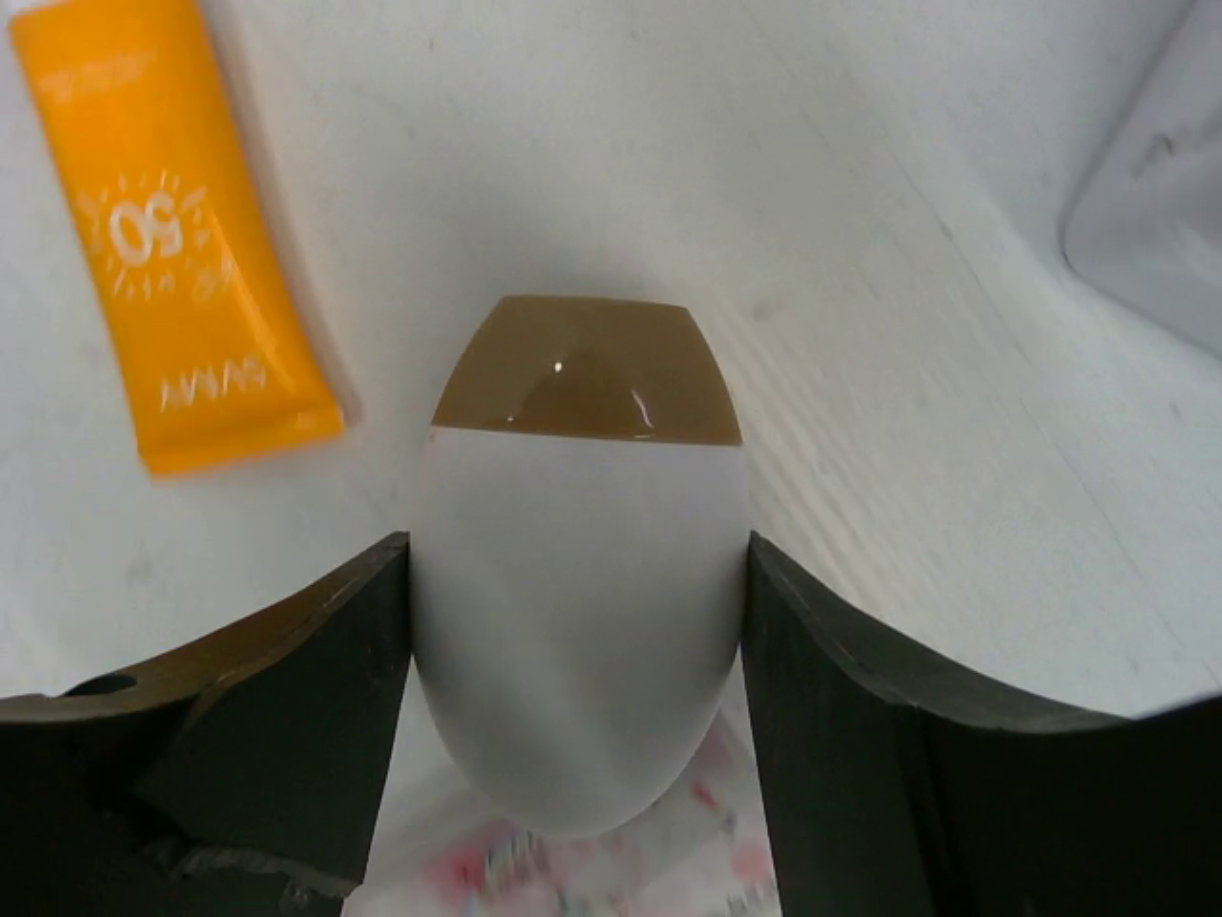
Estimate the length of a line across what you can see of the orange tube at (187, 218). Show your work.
Real size ≈ 3.3 cm
Edge pixels: (87, 250), (255, 198)
Size in pixels = √((255 − 87)² + (250 − 198)²) = 176 px
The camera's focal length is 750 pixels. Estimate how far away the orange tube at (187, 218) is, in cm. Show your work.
Depth = focal length × real size ÷ size in pixels = 750 × 3.3 ÷ 176 = 14.1 cm
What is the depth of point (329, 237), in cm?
16.0
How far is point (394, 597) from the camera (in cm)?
12.8
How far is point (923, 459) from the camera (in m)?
0.163
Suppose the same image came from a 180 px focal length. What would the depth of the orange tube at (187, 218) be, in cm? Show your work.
Depth = focal length × real size ÷ size in pixels = 180 × 3.3 ÷ 176 = 3.4 cm
